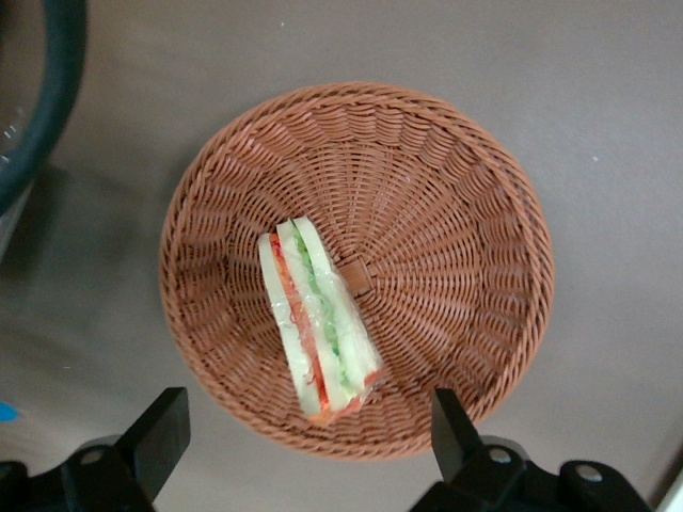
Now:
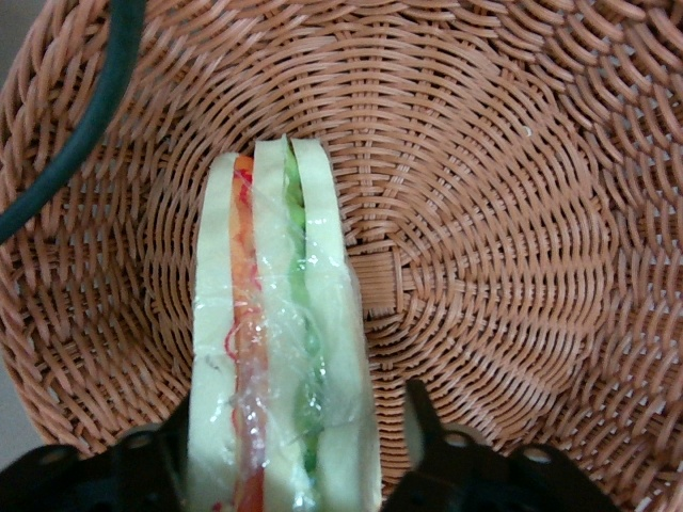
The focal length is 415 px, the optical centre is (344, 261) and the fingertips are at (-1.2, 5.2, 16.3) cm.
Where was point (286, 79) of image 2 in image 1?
[281, 189]
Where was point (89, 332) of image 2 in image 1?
[218, 342]
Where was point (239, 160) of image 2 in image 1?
[271, 237]
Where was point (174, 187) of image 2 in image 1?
[240, 257]
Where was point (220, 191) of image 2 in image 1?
[266, 254]
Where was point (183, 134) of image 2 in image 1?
[238, 229]
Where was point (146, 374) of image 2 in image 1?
[252, 359]
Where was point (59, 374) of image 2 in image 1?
[213, 366]
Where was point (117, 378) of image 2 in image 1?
[239, 363]
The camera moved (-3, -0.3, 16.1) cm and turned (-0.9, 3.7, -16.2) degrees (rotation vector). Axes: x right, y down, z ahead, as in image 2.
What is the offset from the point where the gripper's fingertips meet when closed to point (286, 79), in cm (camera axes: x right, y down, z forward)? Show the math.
Same point in image 1: (281, 189)
Lens distortion: small
Without the rotation = (281, 189) rotated by (0.9, -3.7, 16.2) degrees = (277, 163)
Shift in y = 163 − 79 = 84 px
Pixels from centre = 163 − 261 = -98 px
Depth = (focal length × move down − pixels from centre × move ahead) ÷ shift = (415 × (-0.3) − (-98) × 16.1) ÷ 84 = (-124.5 − (-1577.8)) ÷ 84 = 1453.3 ÷ 84 = 17.3 cm
Right of the camera = (x − centre x) × depth ÷ focal length = (286 − 344) × 17.3 ÷ 415 = -2.4 cm
Down from the camera = (y − centre y) × depth ÷ focal length = (79 − 261) × 17.3 ÷ 415 = -7.6 cm
From the fingertips = (right, down, depth) − fingertips = (-2.4, -7.6, 17.3) − (-1.2, 5.2, 16.3) = (-1.2, -12.8, 1.0) cm
Between the fingers? no
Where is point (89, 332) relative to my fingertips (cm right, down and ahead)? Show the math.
Same point in image 1: (218, 342)
Lens distortion: small
Without the rotation = (218, 342) rotated by (0.9, -3.7, 16.2) degrees = (172, 294)
Shift in x = 172 − 89 = 83 px
Pixels from centre = 172 − 344 = -172 px
Depth = (focal length × move right − pixels from centre × move ahead) ÷ shift = (415 × (-3) − (-172) × 16.1) ÷ 83 = (-1245 − (-2769.2)) ÷ 83 = 1524.2 ÷ 83 = 18.4 cm
Right of the camera = (x − centre x) × depth ÷ focal length = (89 − 344) × 18.4 ÷ 415 = -11.3 cm
Down from the camera = (y − centre y) × depth ÷ focal length = (332 − 261) × 18.4 ÷ 415 = 3.1 cm
From the fingertips = (right, down, depth) − fingertips = (-11.3, 3.1, 18.4) − (-1.2, 5.2, 16.3) = (-10.1, -2.1, 2.1) cm
Between the fingers? no
